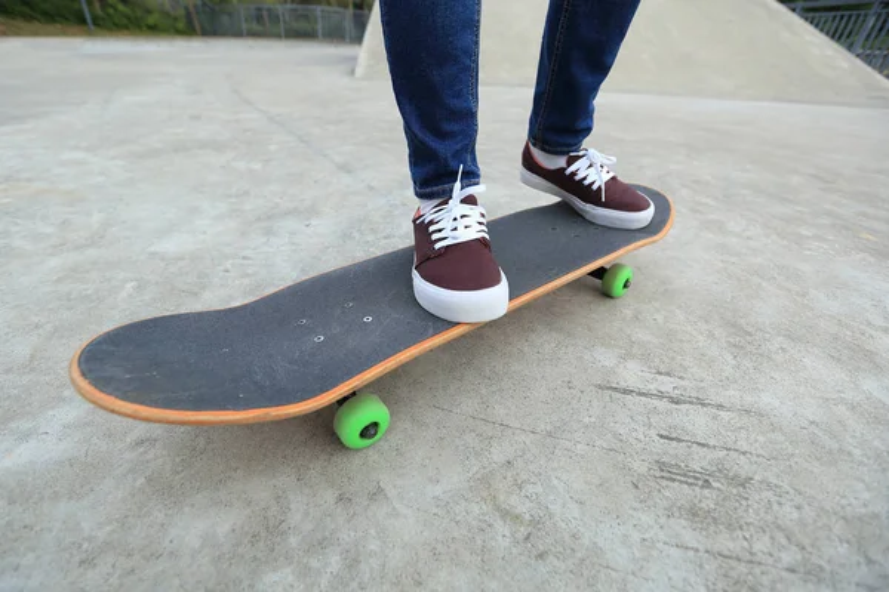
Q1. Let's figure out how wide the sneaker located at (458, 261) is.
A1. 0.092 meters

Q2. is the skateboard located at (332, 332) thinner than 0.074 meters across
A2. No

Q3. From the camera, how far is the white sole located at (593, 210)?
A3. 0.805 meters

Q4. Which is nearer to us in this shot, the white shoelace located at (457, 218) or the green wheel located at (360, 421)?
A4. The green wheel

